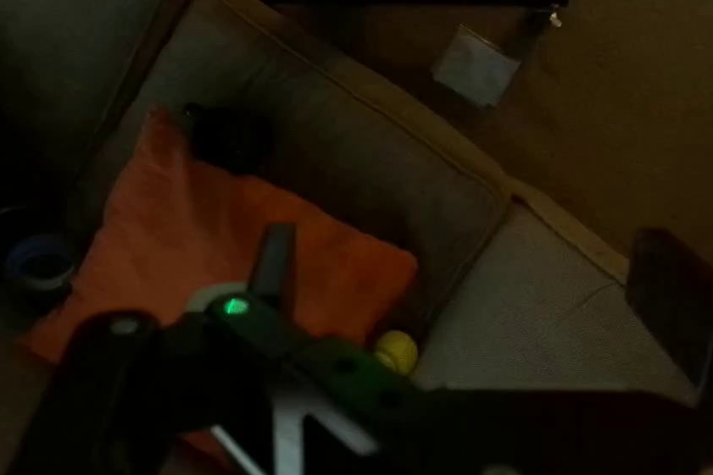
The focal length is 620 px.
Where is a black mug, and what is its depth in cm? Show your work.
Location: (229, 137)
Edge pixels: (189, 137), (273, 142)
Apparent span = √((273 − 189)² + (142 − 137)²) = 84 px
Real span ≈ 11.9 cm
Depth = focal length × real span / apparent span = 620 × 11.9 / 84 = 87.8 cm
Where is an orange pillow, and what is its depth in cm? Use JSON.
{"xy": [159, 236], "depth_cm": 76.0}
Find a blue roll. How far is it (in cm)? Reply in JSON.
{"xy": [41, 263], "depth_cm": 86.4}
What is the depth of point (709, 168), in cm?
123.1
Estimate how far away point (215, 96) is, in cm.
91.2
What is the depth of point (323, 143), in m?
0.882
